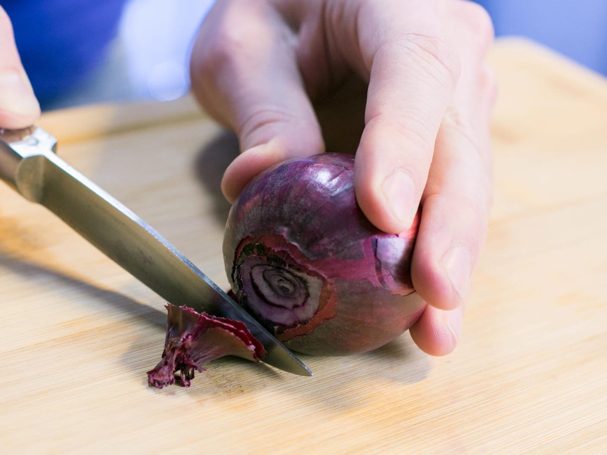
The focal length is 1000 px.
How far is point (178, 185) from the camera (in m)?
0.399
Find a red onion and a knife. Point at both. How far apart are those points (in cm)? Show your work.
Red onion: at (319, 260), depth ~ 27.8 cm
Knife: at (113, 229), depth ~ 32.0 cm
Offset across the image ~ 6.3 cm
Depth offset = 32.0 - 27.8 = 4.2 cm
Distance = sqrt(offset across the image**2 + depth offset**2) = sqrt(6.3**2 + 4.2**2) = 7.6 cm
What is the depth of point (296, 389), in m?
0.296
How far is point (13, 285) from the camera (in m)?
0.328
